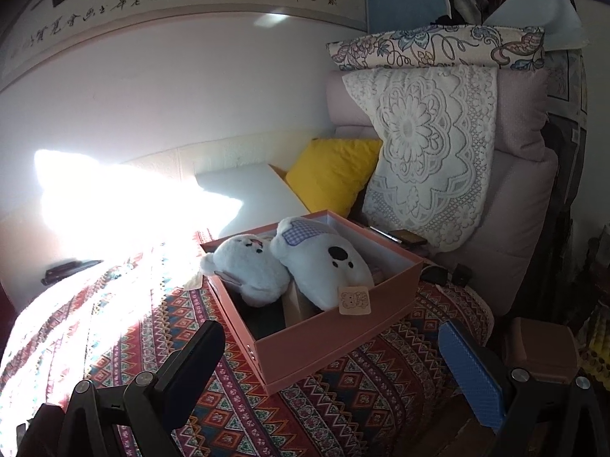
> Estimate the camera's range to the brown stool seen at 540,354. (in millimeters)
661 millimeters
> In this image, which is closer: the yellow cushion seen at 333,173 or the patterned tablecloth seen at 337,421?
the patterned tablecloth
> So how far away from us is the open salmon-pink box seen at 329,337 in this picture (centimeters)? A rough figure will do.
44 centimeters
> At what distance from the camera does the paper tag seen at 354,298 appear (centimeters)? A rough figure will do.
44 centimeters
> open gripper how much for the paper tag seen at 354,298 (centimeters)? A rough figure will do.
5 centimeters
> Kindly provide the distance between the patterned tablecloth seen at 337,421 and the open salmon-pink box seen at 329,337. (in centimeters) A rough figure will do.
14 centimeters
